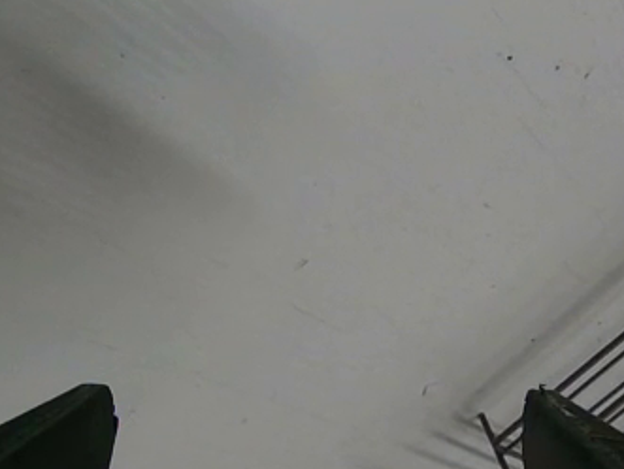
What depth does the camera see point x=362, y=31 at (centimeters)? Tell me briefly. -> Along the camera's viewing axis, point x=362, y=31 is 22 cm out.
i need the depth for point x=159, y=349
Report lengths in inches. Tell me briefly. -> The depth of point x=159, y=349 is 10 in.
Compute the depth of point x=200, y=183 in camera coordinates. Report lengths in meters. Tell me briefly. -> The z-distance from the camera to point x=200, y=183 is 0.23 m.
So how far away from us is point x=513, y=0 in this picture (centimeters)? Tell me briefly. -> The distance from the camera to point x=513, y=0 is 23 cm.
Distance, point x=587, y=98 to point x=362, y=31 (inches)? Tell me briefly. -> Straight-line distance, point x=587, y=98 to point x=362, y=31: 4 in.
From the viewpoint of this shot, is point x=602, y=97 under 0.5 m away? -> yes
